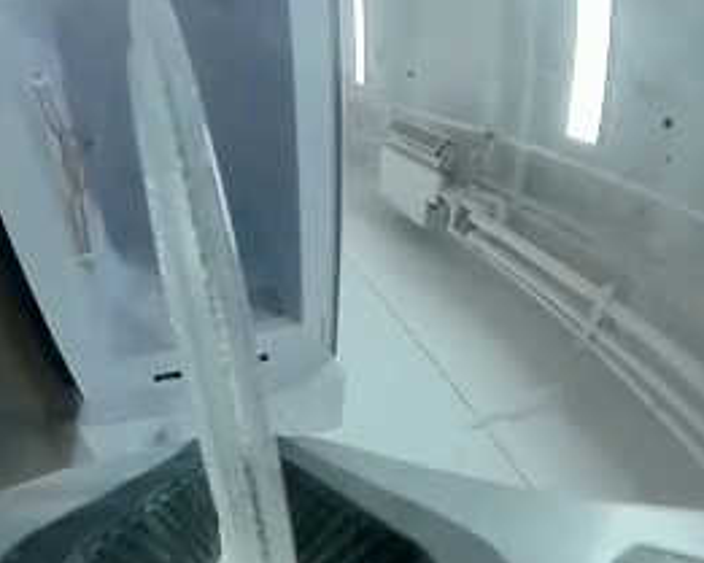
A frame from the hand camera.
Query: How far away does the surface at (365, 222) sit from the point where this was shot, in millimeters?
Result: 4194 millimeters
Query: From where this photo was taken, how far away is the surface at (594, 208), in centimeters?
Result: 286.9 centimeters
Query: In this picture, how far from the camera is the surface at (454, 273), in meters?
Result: 3.471 meters
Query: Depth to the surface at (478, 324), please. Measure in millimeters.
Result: 2939 millimeters
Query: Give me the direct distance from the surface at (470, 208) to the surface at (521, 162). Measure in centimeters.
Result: 72.0 centimeters
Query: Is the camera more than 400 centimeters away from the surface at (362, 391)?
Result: No
